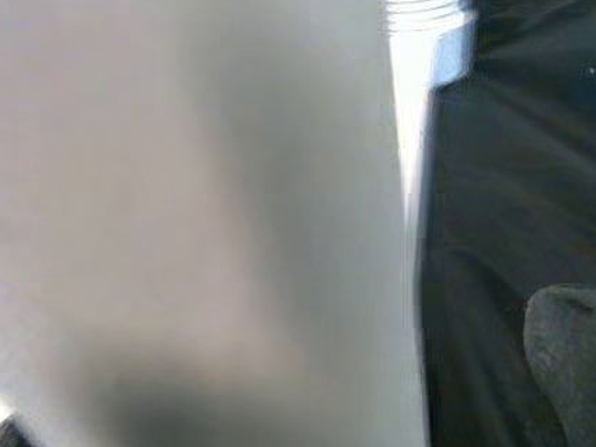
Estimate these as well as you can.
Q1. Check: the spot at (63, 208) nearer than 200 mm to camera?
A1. Yes.

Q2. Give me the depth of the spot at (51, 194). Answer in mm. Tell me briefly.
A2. 95 mm, roughly.

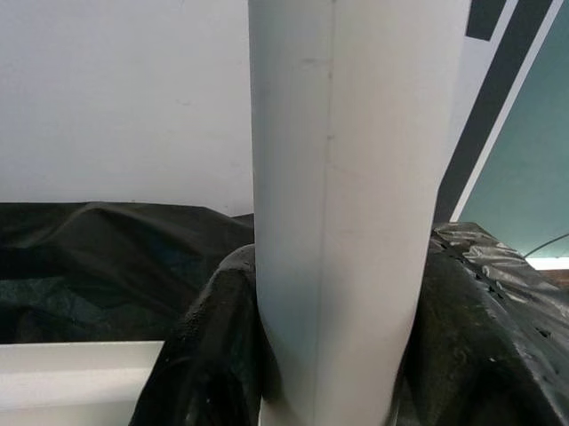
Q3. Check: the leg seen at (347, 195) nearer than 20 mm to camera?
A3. No.

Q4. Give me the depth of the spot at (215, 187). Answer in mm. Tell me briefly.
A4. 571 mm, roughly.

